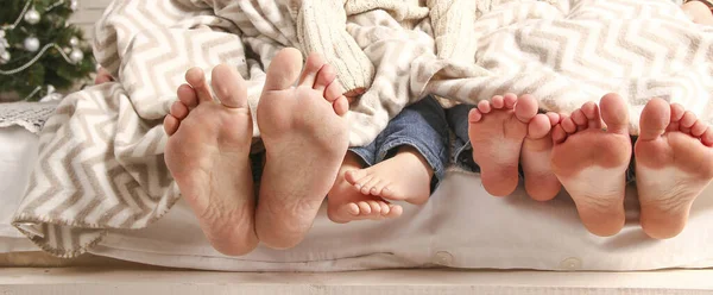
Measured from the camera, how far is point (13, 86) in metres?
1.80

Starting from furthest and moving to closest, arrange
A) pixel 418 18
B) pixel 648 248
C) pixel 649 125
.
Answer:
1. pixel 418 18
2. pixel 648 248
3. pixel 649 125

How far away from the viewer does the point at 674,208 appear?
657 millimetres

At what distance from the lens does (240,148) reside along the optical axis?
26.2 inches

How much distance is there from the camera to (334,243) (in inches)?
30.1

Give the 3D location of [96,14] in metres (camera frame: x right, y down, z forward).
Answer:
(-0.94, -0.48, 2.27)

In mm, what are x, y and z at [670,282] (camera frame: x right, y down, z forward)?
(344, 148, 688)

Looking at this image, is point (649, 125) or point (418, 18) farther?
point (418, 18)

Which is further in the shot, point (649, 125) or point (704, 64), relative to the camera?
point (704, 64)

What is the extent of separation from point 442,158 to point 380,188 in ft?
0.38

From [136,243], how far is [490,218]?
443mm

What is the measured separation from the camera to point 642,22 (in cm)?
83

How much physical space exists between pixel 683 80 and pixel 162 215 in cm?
64

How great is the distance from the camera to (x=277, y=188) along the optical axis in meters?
0.68

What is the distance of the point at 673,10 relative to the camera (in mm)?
912

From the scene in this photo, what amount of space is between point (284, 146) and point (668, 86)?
17.5 inches

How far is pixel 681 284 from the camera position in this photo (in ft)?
2.23

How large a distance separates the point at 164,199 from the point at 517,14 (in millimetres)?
588

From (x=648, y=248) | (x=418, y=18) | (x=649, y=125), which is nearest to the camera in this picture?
(x=649, y=125)

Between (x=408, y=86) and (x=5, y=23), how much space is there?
4.70ft

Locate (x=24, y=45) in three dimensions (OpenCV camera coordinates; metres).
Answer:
(-0.93, -0.28, 1.76)

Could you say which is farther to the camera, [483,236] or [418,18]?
[418,18]

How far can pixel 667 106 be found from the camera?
579mm
